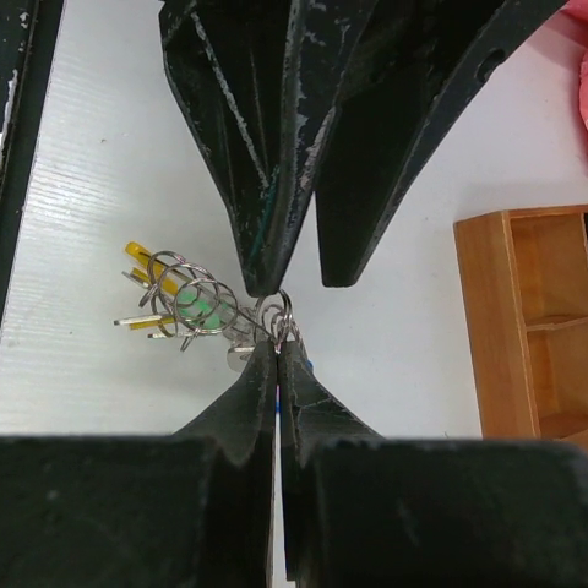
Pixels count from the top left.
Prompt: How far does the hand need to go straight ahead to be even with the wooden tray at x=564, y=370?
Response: 12.1 centimeters.

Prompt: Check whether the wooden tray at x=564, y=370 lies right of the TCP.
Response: Yes.

